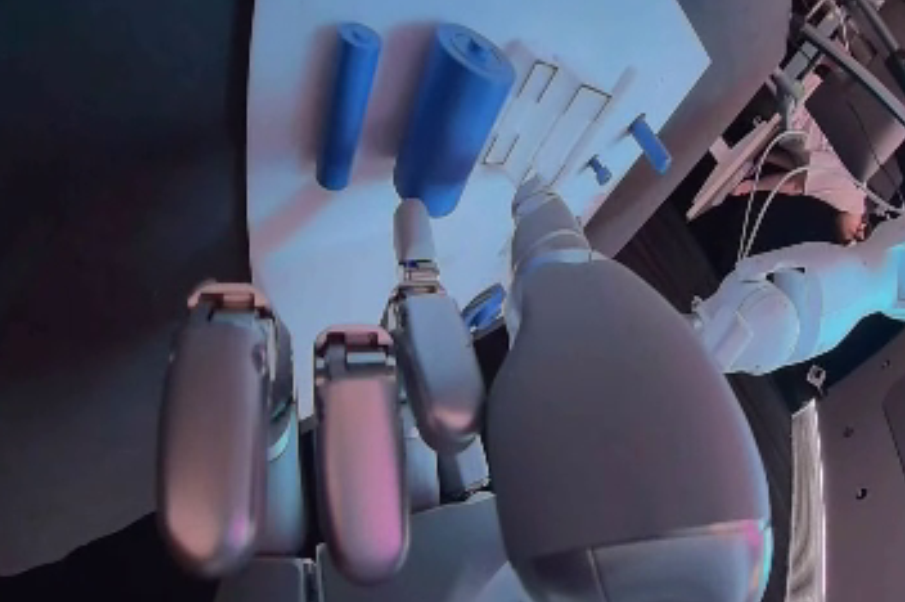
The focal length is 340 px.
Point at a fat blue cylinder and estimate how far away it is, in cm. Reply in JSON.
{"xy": [451, 117], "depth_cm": 11.5}
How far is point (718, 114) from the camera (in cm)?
47.1
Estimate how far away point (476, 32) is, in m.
0.126
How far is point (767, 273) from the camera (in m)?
0.337
